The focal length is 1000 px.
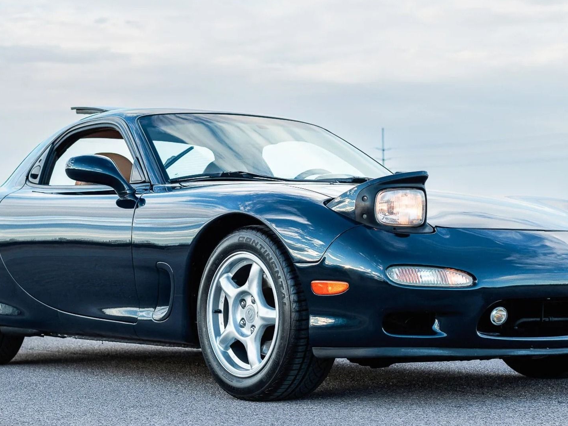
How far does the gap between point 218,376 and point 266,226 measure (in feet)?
2.24

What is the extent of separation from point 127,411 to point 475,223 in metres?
1.60

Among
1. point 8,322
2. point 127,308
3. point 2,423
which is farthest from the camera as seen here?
point 8,322

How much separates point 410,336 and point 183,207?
1244mm

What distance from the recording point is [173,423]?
3675 mm

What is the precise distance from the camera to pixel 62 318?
527 cm

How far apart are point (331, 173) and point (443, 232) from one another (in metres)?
1.40

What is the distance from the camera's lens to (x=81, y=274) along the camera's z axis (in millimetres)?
5009

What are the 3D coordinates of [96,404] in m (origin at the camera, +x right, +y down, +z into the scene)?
(-0.78, 0.80, 4.17)

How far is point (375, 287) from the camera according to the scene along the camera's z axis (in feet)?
12.2

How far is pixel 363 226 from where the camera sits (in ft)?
12.6

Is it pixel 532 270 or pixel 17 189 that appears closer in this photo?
pixel 532 270

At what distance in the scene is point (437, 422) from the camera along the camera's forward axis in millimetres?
3597

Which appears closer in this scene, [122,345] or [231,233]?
[231,233]

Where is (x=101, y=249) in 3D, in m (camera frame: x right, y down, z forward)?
(-0.89, 0.18, 4.85)

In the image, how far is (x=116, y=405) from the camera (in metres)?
4.11

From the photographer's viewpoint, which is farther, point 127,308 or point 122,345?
point 122,345

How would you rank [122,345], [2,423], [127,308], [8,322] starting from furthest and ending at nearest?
[122,345] > [8,322] > [127,308] > [2,423]

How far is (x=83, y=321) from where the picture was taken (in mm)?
5080

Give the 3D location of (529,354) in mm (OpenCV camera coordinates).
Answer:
(961, 554, 3889)

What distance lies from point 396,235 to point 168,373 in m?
1.95

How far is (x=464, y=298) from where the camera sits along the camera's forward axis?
3.75 metres

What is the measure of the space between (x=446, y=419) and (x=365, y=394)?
0.70 metres
